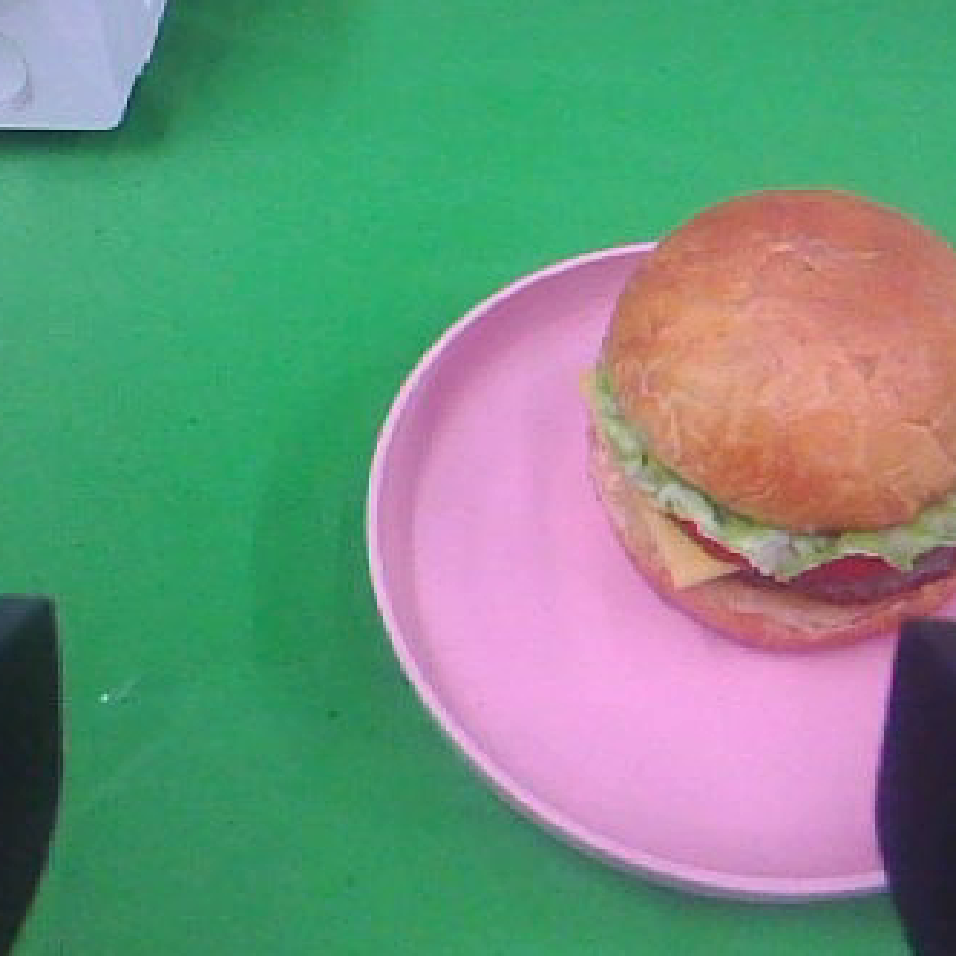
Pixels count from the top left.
Q1. Estimate how much forward motion is left before the fingertips come level with the round pink plate seen at (516, 617). Measure in centimetres. Say it as you would aloud.
A1. twenty-five centimetres

Q2. How far apart are the fingertips and the burger seen at (804, 372) (centimetres)? Say it as you would aloud.
A2. twenty-four centimetres

